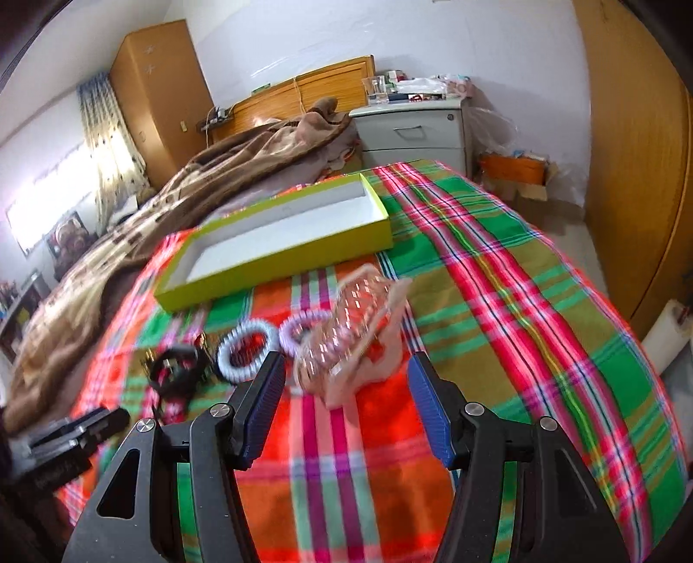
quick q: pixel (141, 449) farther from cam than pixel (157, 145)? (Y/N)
N.
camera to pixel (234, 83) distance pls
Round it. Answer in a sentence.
The picture puts pixel (234, 83) at a depth of 1.42 metres.
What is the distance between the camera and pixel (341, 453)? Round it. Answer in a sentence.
In camera coordinates, pixel (341, 453) has a depth of 0.13 metres.
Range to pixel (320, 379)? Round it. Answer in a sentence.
Along the camera's viewing axis, pixel (320, 379) is 0.14 metres out.
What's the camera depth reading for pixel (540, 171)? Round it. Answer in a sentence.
Pixel (540, 171) lies at roughly 0.80 metres from the camera.
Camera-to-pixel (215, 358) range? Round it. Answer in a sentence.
Pixel (215, 358) lies at roughly 0.19 metres from the camera.
